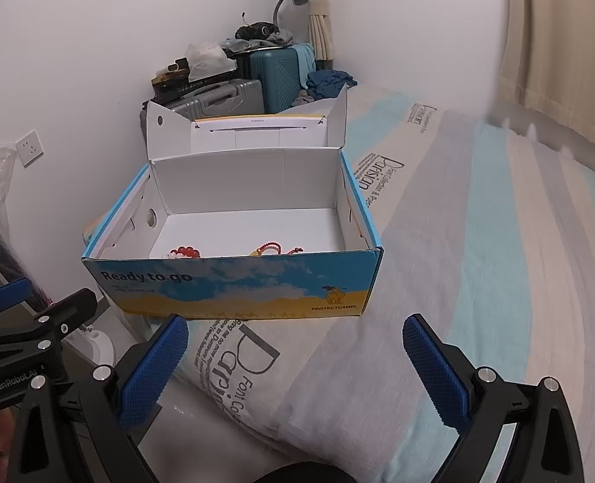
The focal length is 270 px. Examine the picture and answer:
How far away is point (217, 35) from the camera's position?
35.50 inches

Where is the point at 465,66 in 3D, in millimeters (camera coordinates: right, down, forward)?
(766, -799, 839)

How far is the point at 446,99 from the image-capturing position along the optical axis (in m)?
1.00

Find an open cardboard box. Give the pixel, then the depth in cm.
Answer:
(230,286), 27.7 cm

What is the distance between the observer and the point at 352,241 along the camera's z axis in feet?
1.18

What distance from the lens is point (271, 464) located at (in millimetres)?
567

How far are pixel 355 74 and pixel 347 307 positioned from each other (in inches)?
51.49

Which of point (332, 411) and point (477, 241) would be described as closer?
point (332, 411)

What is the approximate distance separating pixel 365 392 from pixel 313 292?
5.10 inches

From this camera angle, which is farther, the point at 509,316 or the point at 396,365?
the point at 509,316

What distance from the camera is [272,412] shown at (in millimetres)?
268

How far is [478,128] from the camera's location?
85.2 cm

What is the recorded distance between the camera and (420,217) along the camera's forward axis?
472mm

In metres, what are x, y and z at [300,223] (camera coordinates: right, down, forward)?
(0.006, -0.031, 0.459)

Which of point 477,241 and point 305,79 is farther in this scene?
point 305,79

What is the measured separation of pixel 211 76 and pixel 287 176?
0.73 m

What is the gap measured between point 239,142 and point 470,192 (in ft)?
1.92

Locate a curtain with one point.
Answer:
(564, 48)

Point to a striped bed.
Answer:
(529, 220)

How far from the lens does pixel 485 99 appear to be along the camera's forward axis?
88.1 cm
